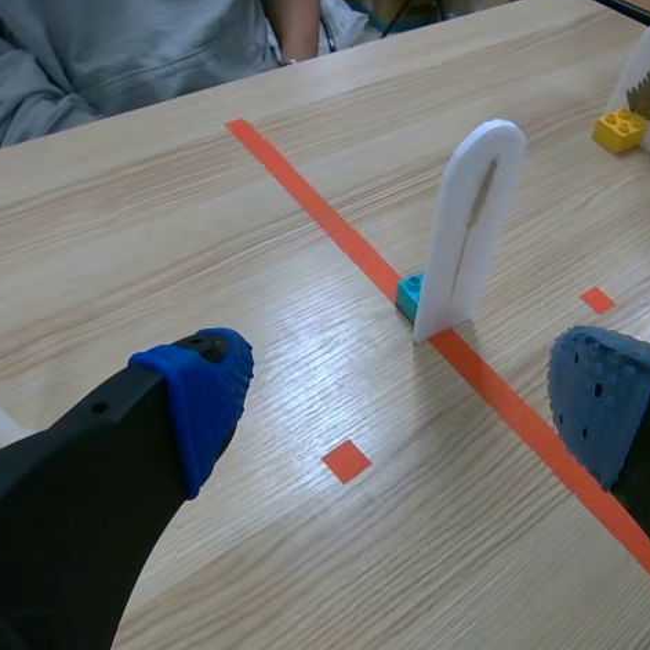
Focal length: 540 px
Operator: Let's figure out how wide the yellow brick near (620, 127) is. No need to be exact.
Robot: ~4 cm
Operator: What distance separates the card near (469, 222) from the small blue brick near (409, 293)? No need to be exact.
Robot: ~8 cm
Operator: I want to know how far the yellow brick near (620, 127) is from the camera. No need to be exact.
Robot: ~49 cm
